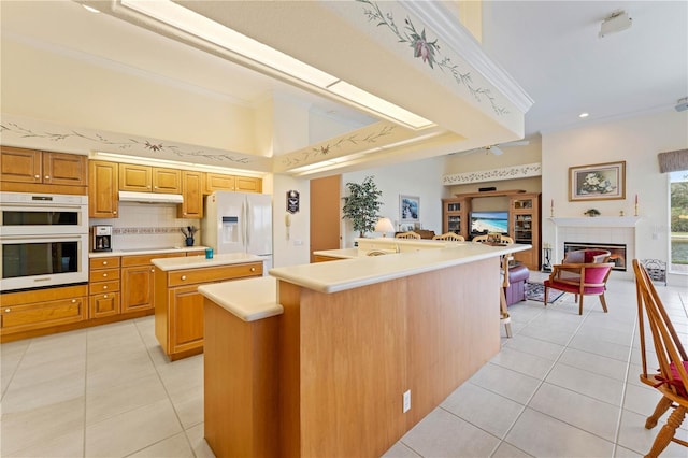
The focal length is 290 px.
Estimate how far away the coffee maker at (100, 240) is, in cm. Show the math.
Opposite edges: (101, 224), (101, 251)
Physical span ~ 35.6 cm
Span in the image = 251 - 224 = 27 px
Depth = focal length * physical span / span in the image = 290 * 35.6 / 27 = 382.4 cm
